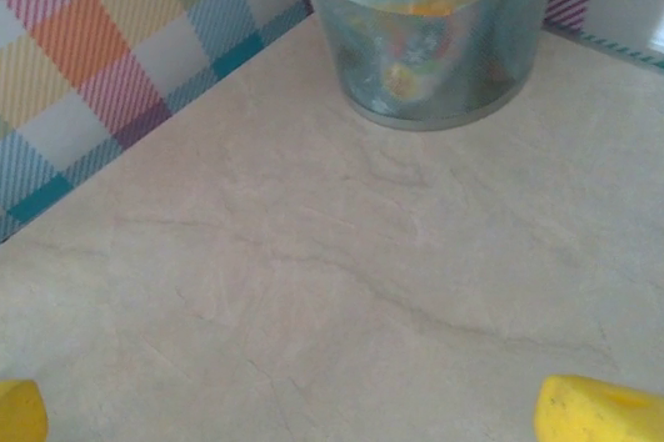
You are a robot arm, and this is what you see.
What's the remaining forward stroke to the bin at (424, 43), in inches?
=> 15.0 in
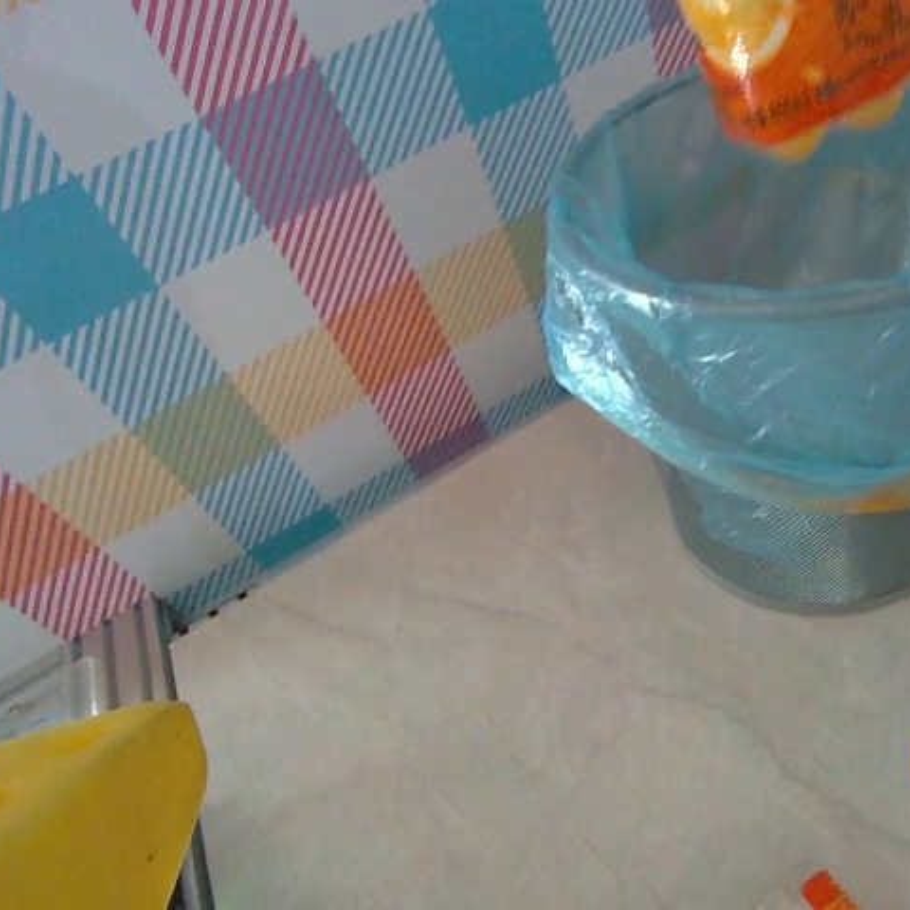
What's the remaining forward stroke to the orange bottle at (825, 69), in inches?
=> 5.5 in
